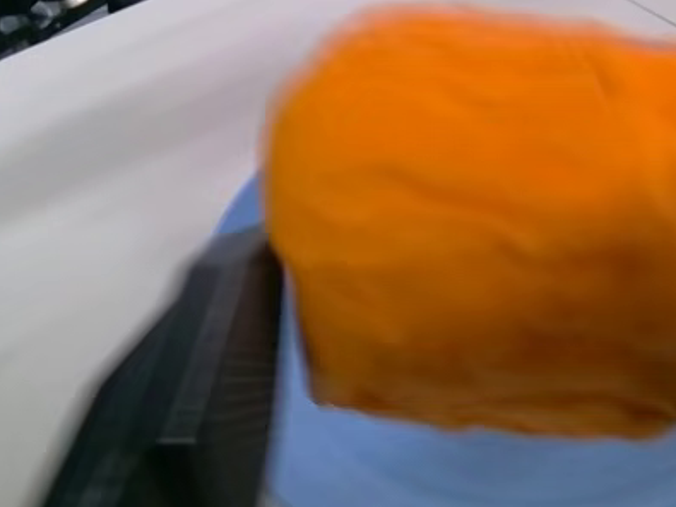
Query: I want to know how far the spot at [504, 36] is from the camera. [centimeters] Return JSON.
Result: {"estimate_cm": 8.1}
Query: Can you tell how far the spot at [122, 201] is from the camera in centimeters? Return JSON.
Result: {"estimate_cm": 33.5}
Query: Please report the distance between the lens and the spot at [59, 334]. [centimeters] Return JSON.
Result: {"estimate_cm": 27.6}
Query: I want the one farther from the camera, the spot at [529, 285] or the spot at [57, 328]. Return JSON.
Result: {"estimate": "spot at [57, 328]"}
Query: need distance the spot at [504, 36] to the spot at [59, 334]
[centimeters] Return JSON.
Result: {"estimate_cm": 24.2}
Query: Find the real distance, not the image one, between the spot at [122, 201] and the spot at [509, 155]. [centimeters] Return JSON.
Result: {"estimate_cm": 29.3}
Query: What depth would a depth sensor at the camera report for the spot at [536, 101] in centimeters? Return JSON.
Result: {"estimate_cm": 7.3}
